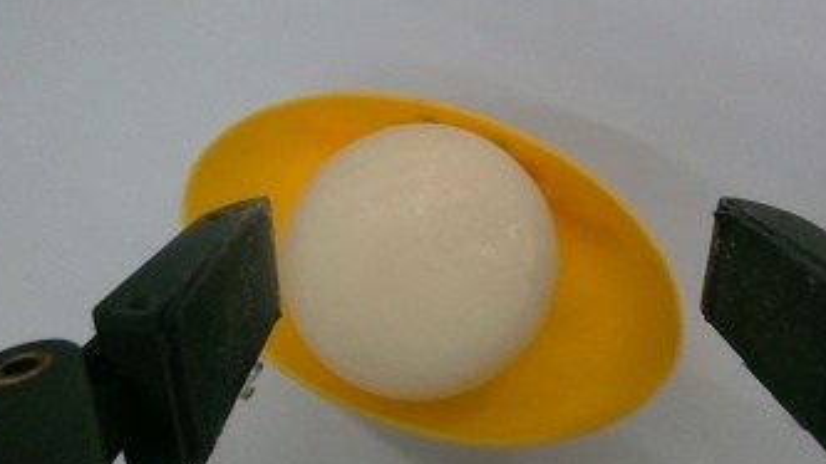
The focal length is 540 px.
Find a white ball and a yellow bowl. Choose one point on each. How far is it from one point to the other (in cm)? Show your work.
White ball: at (417, 254), depth ≈ 12.1 cm
Yellow bowl: at (594, 365), depth ≈ 13.0 cm
Difference across the image ≈ 5.0 cm
Depth difference = 13.0 - 12.1 = 0.9 cm
Total distance = √(difference across the image² + depth difference²) = √(5.0² + 0.9²) = 5.1 cm
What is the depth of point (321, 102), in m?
0.145
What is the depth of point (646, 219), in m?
0.173
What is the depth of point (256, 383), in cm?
18.1
